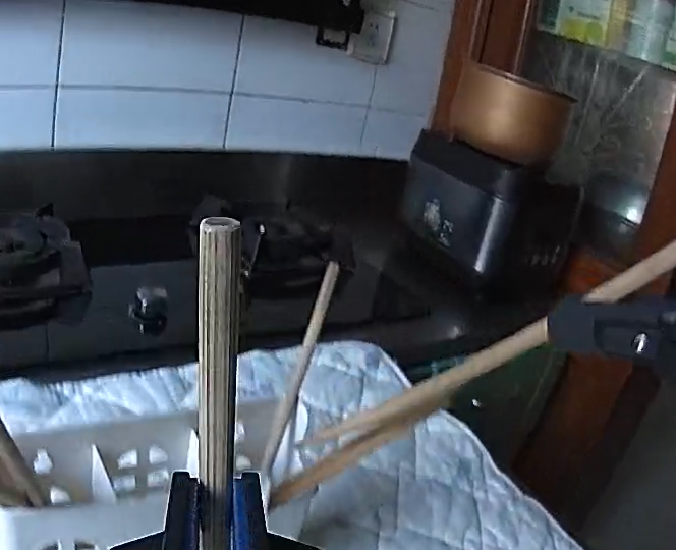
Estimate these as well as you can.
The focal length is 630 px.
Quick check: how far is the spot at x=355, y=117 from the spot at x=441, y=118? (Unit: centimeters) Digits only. 23.0
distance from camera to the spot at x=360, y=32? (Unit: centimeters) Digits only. 115.9
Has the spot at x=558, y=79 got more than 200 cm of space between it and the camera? no
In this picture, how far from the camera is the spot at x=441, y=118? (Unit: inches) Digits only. 56.3
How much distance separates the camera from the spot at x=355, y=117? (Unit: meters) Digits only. 1.325
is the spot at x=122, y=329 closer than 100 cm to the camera yes
